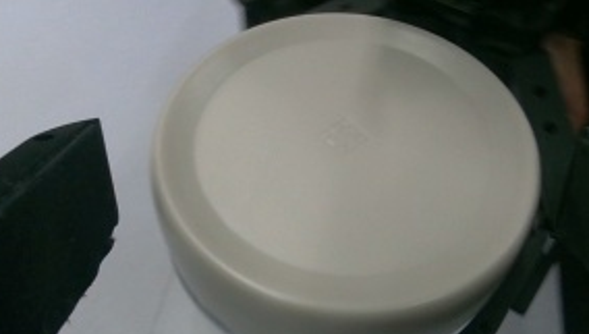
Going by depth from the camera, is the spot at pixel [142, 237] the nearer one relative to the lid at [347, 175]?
no
